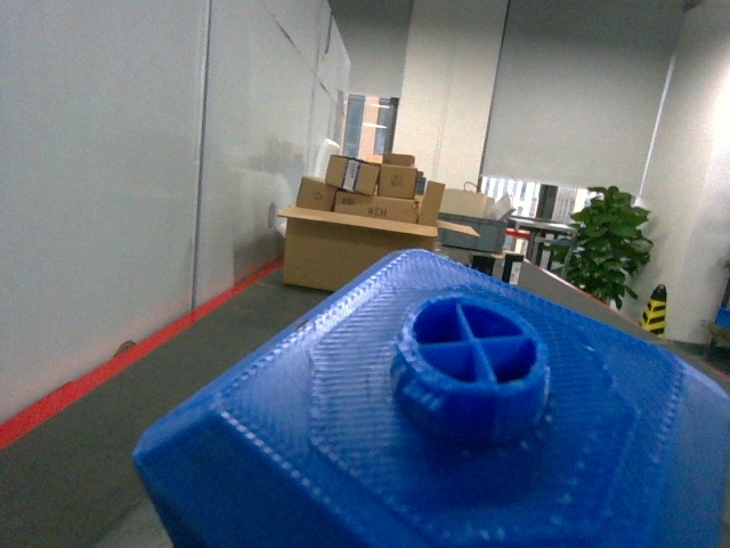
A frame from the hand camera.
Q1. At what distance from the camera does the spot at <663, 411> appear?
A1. Roughly 7.4 cm.

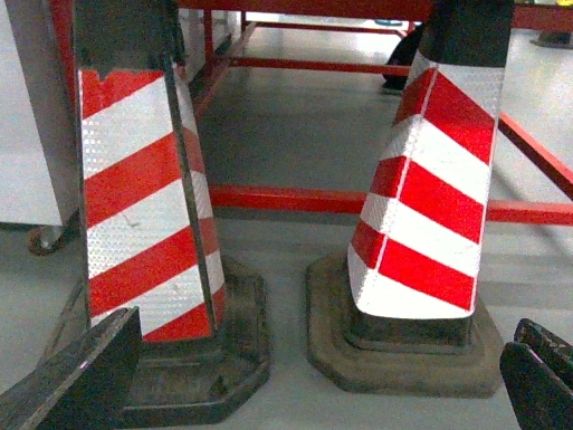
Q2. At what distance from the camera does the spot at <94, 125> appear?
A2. Roughly 55.6 cm.

